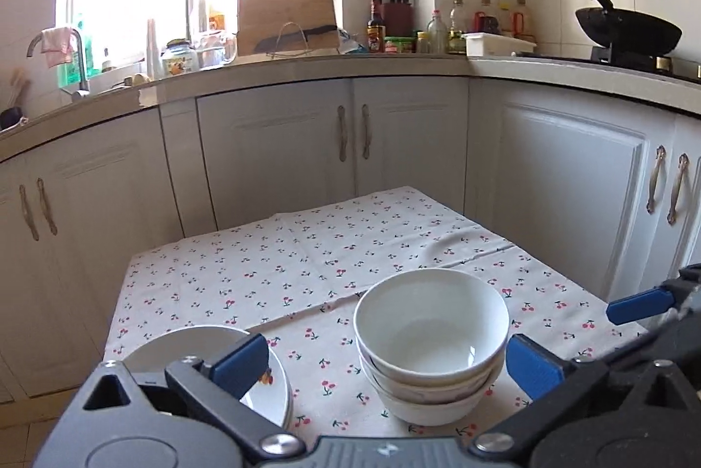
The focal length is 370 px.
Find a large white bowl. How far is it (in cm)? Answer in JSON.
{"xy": [428, 327], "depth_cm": 30.4}
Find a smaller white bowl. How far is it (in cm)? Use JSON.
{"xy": [458, 391], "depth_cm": 22.3}
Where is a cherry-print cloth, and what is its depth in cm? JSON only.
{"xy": [289, 278], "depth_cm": 47.2}
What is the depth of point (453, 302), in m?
0.298
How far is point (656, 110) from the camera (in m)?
0.538
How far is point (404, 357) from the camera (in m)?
0.293
